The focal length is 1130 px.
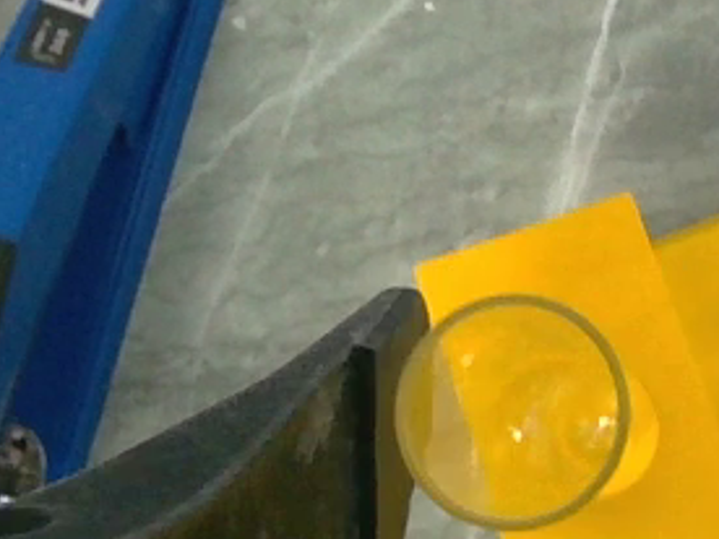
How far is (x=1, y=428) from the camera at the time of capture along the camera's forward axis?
11.15 inches

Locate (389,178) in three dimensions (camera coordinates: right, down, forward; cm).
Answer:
(0.8, -2.3, 28.8)

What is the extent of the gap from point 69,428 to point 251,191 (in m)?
0.069

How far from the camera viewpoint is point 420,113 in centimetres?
28.9

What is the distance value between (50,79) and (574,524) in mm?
155

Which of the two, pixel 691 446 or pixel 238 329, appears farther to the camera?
pixel 238 329

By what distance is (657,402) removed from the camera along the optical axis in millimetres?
176

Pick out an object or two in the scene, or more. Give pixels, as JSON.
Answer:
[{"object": "clear tube", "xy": [511, 410]}]

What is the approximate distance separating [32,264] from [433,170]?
0.304ft

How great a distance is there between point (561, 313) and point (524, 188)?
10.8cm

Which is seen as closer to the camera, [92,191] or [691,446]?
[691,446]

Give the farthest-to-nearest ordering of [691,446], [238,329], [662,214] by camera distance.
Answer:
[238,329] → [662,214] → [691,446]

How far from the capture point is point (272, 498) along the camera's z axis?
91 millimetres

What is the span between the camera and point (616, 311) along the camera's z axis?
179 mm

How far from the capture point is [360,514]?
117mm

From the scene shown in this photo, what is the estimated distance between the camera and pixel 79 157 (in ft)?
0.874

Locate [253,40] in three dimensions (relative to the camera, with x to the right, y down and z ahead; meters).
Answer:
(-0.026, -0.059, 0.302)

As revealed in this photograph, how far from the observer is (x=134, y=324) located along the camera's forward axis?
0.298 m
